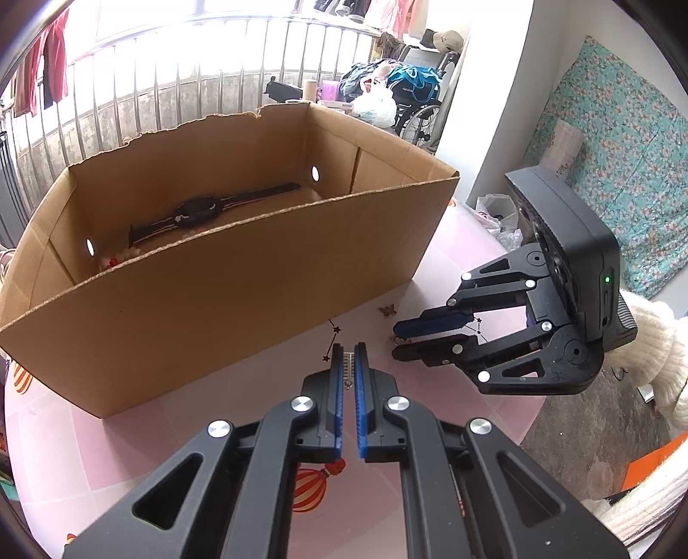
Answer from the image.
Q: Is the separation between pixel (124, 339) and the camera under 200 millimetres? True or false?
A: True.
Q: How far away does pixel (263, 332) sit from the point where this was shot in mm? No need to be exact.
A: 164 millimetres.
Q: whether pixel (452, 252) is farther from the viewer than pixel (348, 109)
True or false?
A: False.
